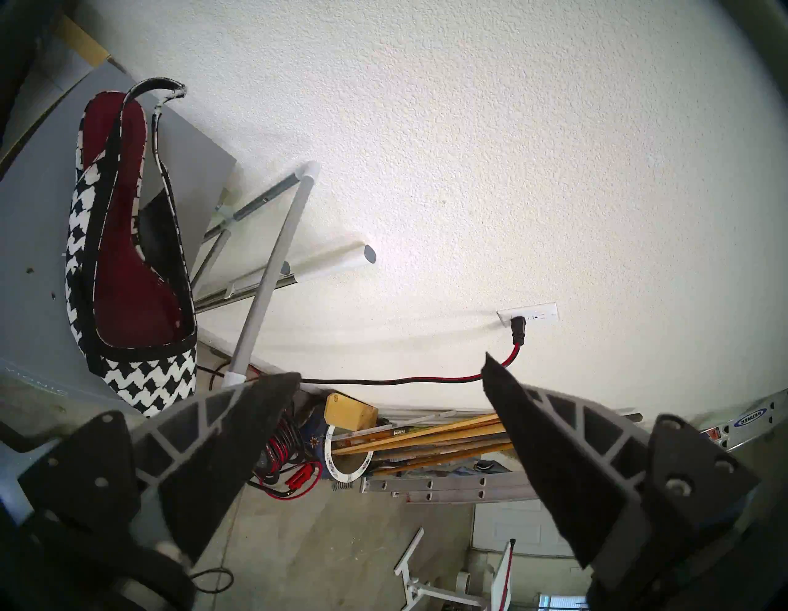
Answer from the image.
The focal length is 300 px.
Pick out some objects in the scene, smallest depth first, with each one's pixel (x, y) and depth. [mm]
black white houndstooth shoe: [130, 307], 189 mm
white metal stand: [277, 273], 259 mm
white wall outlet: [548, 313], 569 mm
white curved plastic part: [340, 476], 1268 mm

